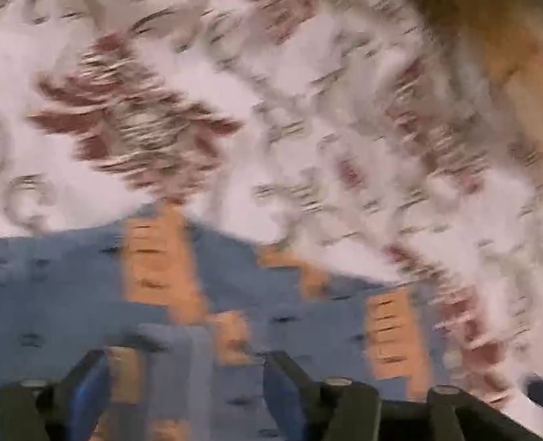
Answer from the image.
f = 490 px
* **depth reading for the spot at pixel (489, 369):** 37 cm
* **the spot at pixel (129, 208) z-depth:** 29 cm
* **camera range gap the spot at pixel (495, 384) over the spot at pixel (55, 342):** 16 cm
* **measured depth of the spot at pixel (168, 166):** 33 cm
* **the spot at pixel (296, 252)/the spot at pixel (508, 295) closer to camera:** the spot at pixel (296, 252)
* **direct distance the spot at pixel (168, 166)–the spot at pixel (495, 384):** 32 cm
